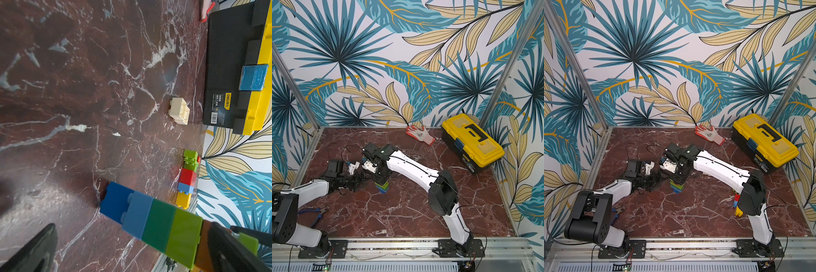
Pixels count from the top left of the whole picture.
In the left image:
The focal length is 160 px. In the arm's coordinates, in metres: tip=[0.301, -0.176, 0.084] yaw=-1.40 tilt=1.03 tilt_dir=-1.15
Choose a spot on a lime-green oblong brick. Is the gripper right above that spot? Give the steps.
Lime-green oblong brick: pixel (249, 240)
Where the gripper would land: (63, 193)
Gap right in the picture ≈ 0.040 m
Gap up in the picture ≈ -0.009 m
Picture right, in the arm's axes = (cos(yaw), sin(yaw)) = (cos(-1.40), sin(-1.40)) = (0.170, -0.985)
Picture up, in the arm's axes = (-sin(yaw), cos(yaw)) = (0.985, 0.170)
Move = gap right × picture right + gap up × picture up = 0.040 × (0.170, -0.985) + (-0.009) × (0.985, 0.170) = (-0.002, -0.041) m
New position = tip + move = (0.301, -0.176) + (-0.002, -0.041) = (0.299, -0.217) m
Length of the move = √((-0.002)² + (-0.041)²) = 0.041 m
Lined up (within 0.02 m)? 0.041 ≥ 0.02, so no
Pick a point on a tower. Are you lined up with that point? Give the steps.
Tower: pixel (151, 221)
Where the gripper would land: (63, 193)
Gap right in the picture ≈ 0.029 m
Gap up in the picture ≈ -0.016 m
Picture right, in the arm's axes = (cos(yaw), sin(yaw)) = (cos(-1.40), sin(-1.40)) = (0.170, -0.985)
Picture up, in the arm's axes = (-sin(yaw), cos(yaw)) = (0.985, 0.170)
Move = gap right × picture right + gap up × picture up = 0.029 × (0.170, -0.985) + (-0.016) × (0.985, 0.170) = (-0.011, -0.031) m
New position = tip + move = (0.301, -0.176) + (-0.011, -0.031) = (0.290, -0.207) m
Length of the move = √((-0.011)² + (-0.031)²) = 0.033 m
Lined up (within 0.02 m)? 0.033 ≥ 0.02, so no
